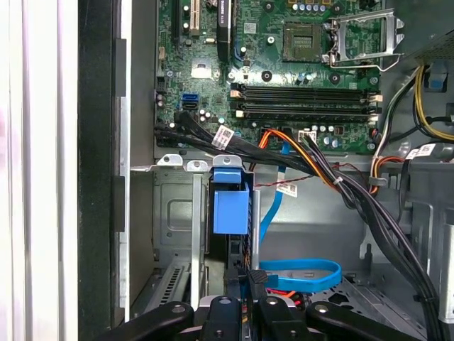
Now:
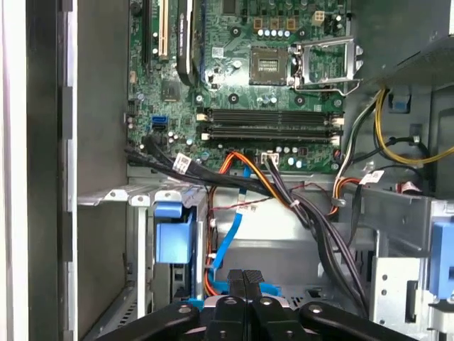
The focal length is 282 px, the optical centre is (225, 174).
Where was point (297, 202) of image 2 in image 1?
[341, 179]
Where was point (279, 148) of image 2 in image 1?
[315, 127]
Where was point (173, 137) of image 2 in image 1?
[205, 115]
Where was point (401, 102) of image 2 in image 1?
[437, 81]
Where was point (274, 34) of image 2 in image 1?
[309, 9]
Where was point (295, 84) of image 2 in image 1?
[330, 61]
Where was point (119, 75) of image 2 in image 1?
[150, 49]
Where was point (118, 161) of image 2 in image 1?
[147, 140]
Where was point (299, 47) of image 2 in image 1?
[335, 22]
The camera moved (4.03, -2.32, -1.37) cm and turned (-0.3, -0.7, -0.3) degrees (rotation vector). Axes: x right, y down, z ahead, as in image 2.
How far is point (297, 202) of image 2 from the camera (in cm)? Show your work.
Same point in image 1: (341, 179)
Lens distortion: small
Without the rotation = (341, 179) rotated by (0.3, 0.7, 0.3) degrees = (345, 178)
Disparity in x = 345 - 297 = 48 px
Pixels from centre = 345 - 225 = 120 px
Depth = (focal length * move right - pixels from centre * move ahead) / disparity = (282 * 4.03 - 120 * (-1.37)) / 48 = (1136.46 - (-164.4)) / 48 = 1300.86 / 48 = 27.1 cm
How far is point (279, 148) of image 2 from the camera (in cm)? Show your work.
Same point in image 1: (315, 127)
Lens distortion: small
Without the rotation = (315, 127) rotated by (0.3, 0.7, 0.3) degrees = (319, 126)
Disparity in x = 319 - 279 = 40 px
Pixels from centre = 319 - 225 = 94 px
Depth = (focal length * move right - pixels from centre * move ahead) / disparity = (282 * 4.03 - 94 * (-1.37)) / 40 = (1136.46 - (-128.78)) / 40 = 1265.24 / 40 = 31.6 cm
